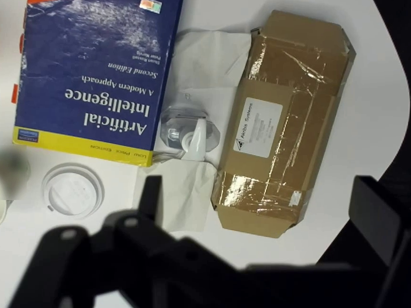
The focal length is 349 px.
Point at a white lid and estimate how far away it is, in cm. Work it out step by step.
Position in the image: (72, 191)
Edge pixels: (41, 182), (104, 196)
Size in the image = √((104 - 41)² + (196 - 182)²) = 65 px
Real size ≈ 9.2 cm
Distance = focal length · real size / size in the image = 349 · 9.2 / 65 = 49.4 cm
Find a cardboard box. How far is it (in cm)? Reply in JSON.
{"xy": [283, 124], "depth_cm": 48.4}
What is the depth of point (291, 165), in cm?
49.8
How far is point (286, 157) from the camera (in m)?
0.50
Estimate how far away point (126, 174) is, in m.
0.54
